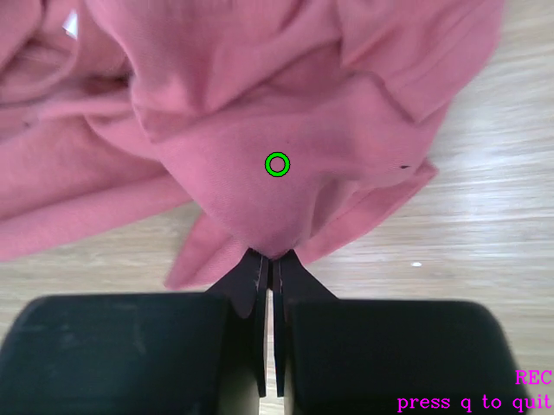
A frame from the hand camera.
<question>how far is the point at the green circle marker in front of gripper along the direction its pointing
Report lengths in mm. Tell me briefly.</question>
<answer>Still 21 millimetres.</answer>
